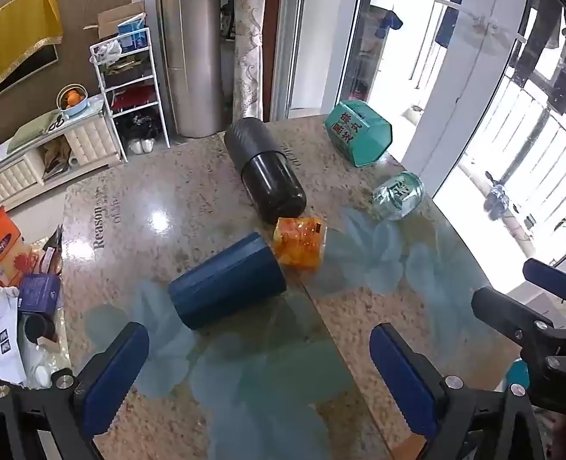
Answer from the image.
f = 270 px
**Distance of the white shelf rack at <131, 82> from the lens?**
About 1125 mm from the camera.

**I want to know how far the granite table at <165, 187> is from the camera.**
I'd estimate 407 mm.

**Judging by depth only, is the dark blue cup at <228, 287> nearer to the viewer than the black cup at <265, 174>? Return a boolean.**
true

**In this photo, does the orange cup at <298, 242> lie less than 700 mm from the point the shot was taken from? Return a boolean.**
true

**Measure the straight-line distance from the orange cup at <298, 242> to the white shelf rack at <131, 82>.**
It comes to 1443 mm.

**Estimate the distance from the camera to pixel <439, 91>.**
613 mm.

**Estimate how far from the lens the teal hexagonal cup at <360, 133> is.**
Its depth is about 422 mm.

